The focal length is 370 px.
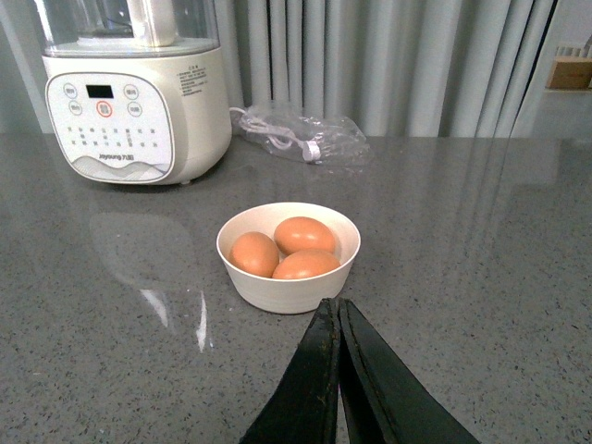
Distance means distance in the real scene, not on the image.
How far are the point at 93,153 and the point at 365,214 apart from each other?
1.122 feet

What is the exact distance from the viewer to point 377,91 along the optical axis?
0.67 metres

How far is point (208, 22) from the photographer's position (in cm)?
50.3

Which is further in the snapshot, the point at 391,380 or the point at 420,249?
the point at 420,249

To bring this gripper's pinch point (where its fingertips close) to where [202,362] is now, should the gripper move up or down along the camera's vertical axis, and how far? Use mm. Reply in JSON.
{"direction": "down", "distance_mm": 72}

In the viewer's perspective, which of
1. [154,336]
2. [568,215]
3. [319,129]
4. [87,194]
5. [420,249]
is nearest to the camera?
[154,336]

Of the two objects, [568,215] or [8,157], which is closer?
[568,215]

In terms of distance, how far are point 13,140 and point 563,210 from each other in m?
0.93

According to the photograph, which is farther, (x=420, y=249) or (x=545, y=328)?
(x=420, y=249)

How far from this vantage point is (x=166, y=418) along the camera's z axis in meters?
0.22

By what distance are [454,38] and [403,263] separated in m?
0.46

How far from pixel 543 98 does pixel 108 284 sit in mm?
773

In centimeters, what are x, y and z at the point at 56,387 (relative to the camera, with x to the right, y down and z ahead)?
(-15.7, 10.5, 23.9)

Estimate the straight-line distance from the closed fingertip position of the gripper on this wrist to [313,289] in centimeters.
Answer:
17.3

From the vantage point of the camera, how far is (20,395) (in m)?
0.23

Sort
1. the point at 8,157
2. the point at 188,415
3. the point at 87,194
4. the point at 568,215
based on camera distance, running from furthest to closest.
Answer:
the point at 8,157 > the point at 87,194 > the point at 568,215 > the point at 188,415

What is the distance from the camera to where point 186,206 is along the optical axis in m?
0.46

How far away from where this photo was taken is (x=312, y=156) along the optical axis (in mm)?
570

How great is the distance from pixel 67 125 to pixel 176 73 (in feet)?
0.49

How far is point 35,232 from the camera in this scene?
40.9cm

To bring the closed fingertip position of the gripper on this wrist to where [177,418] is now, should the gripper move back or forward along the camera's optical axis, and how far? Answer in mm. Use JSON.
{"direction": "forward", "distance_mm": 120}

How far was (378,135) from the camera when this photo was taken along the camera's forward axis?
0.72 m

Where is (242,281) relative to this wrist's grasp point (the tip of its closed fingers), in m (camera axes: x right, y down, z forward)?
(-0.049, 0.019, 0.178)

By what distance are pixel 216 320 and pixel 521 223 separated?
1.173 ft

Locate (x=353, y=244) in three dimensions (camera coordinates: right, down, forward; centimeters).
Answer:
(4.8, 1.5, 31.0)

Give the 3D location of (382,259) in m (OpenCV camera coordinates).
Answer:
(0.084, 0.032, 0.362)

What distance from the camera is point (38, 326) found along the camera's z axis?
284mm
